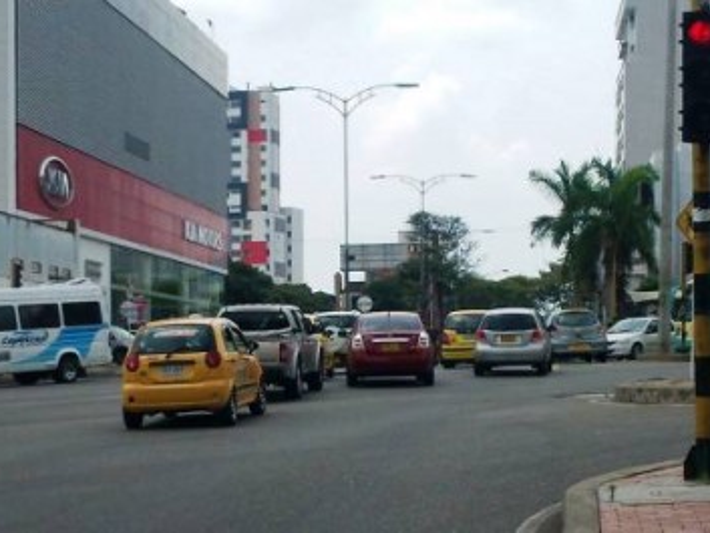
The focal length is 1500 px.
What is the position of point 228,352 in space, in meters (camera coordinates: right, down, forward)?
(-1.61, 1.10, 18.98)

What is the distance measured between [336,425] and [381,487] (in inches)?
250

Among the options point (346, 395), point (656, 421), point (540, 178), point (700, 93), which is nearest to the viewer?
point (700, 93)

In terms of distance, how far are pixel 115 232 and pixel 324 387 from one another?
44.1 metres

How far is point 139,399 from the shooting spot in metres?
18.3

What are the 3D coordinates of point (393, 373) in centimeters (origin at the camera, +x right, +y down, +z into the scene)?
(72, 201, 2833)

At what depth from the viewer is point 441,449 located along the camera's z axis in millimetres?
15111

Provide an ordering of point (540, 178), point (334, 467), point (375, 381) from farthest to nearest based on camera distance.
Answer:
point (540, 178), point (375, 381), point (334, 467)

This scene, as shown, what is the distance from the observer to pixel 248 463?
14.0 meters

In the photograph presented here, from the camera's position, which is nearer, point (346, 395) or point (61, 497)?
point (61, 497)

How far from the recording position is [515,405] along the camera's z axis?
2172cm

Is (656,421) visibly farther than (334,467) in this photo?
Yes

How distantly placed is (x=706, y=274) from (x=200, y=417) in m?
10.6

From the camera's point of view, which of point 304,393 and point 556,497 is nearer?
point 556,497

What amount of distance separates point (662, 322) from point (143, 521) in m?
32.2

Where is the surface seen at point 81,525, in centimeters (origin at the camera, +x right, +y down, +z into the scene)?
(-187, 178, 1020)

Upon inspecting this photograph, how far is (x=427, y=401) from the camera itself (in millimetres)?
23201

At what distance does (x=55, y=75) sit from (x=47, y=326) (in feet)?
105

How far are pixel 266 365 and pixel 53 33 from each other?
4453cm

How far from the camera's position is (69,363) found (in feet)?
118

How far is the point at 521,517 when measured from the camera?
10.6m

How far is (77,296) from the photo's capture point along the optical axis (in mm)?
36218

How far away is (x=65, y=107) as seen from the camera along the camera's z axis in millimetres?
66327
